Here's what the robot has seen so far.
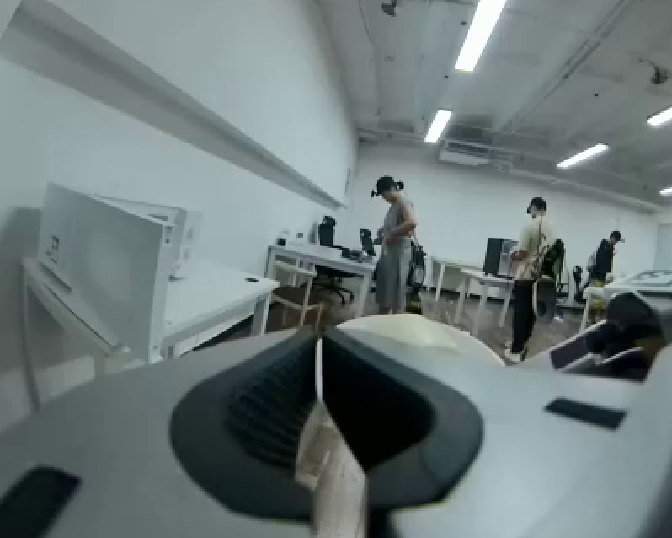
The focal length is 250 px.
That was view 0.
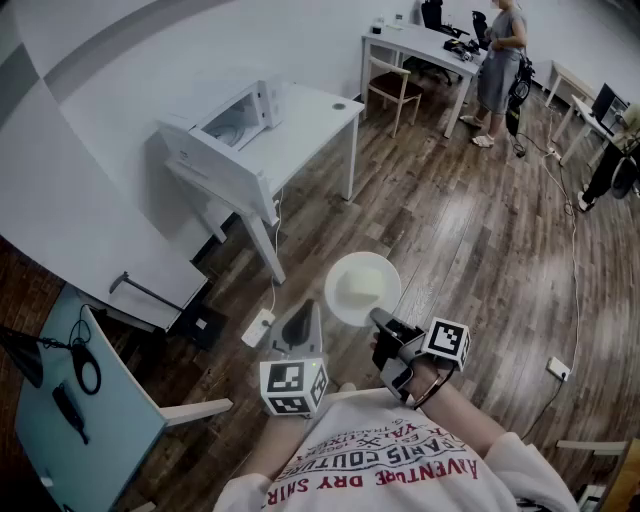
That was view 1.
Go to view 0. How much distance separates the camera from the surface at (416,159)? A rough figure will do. 15 ft
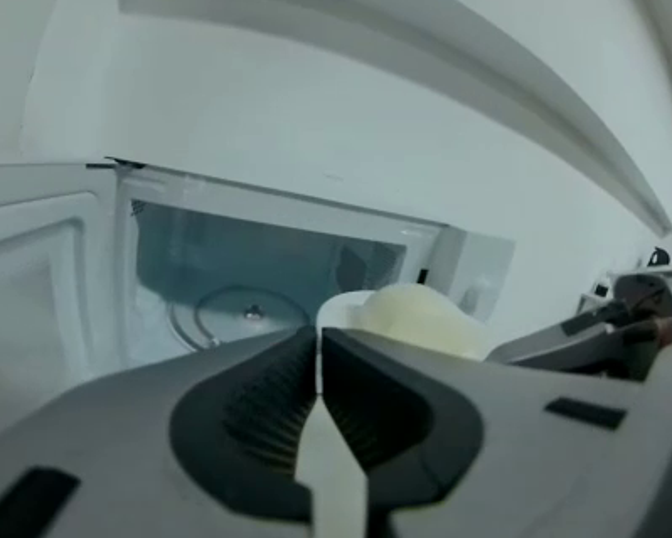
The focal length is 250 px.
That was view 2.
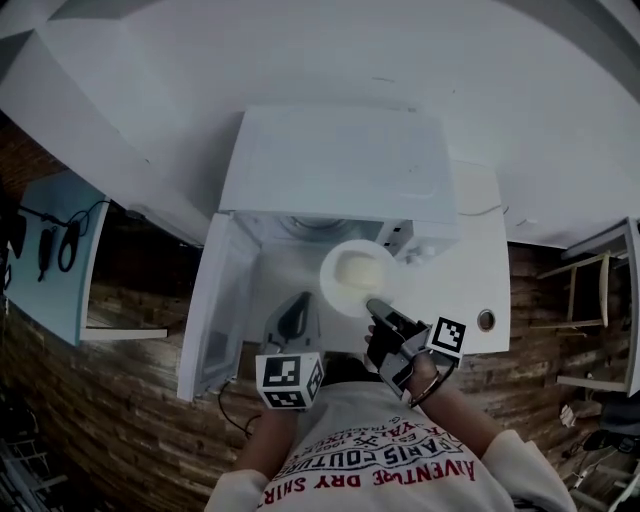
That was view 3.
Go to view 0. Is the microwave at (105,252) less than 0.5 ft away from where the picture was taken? Nope
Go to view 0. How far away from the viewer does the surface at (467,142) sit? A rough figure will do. 13 ft
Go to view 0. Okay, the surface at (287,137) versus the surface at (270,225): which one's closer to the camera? The surface at (287,137)
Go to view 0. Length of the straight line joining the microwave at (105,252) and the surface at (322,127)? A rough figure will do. 9 ft
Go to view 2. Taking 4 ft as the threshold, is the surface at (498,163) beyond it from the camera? Nope
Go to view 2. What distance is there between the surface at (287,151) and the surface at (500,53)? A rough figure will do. 2 ft
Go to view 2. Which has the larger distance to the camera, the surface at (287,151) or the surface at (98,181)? The surface at (287,151)
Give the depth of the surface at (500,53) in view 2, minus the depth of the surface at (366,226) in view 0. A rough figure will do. -15 ft
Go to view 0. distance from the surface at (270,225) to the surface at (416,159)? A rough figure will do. 12 ft
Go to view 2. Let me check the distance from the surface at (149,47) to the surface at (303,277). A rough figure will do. 2 ft
